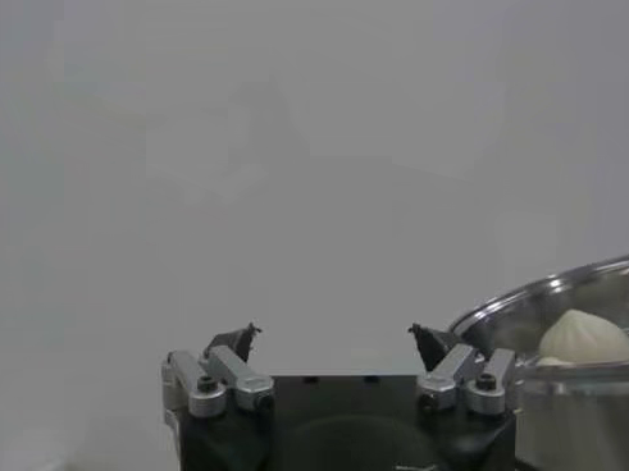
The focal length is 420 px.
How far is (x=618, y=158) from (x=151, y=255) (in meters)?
0.732

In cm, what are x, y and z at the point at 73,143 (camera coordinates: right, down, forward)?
(-39.1, -14.8, 67.7)

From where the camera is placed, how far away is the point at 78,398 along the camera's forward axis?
68.7 centimetres

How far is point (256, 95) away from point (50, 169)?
357 mm

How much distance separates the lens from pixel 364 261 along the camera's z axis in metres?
0.663

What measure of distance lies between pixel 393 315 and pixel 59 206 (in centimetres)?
56.7

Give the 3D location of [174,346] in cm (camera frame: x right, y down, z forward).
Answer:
(-22.6, 17.9, 67.9)

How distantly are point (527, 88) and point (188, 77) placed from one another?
52.7 centimetres

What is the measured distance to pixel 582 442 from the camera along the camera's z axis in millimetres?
235

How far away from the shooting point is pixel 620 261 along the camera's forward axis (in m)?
0.436

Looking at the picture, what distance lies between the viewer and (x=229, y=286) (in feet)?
2.214

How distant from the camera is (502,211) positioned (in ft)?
2.111

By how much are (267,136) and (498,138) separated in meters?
0.358

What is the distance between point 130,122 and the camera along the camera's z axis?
2.214ft

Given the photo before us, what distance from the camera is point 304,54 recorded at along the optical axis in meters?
0.667

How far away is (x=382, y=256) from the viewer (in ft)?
2.169

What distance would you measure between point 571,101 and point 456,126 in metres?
0.173

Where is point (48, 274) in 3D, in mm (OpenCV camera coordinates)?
(-436, 64, 682)
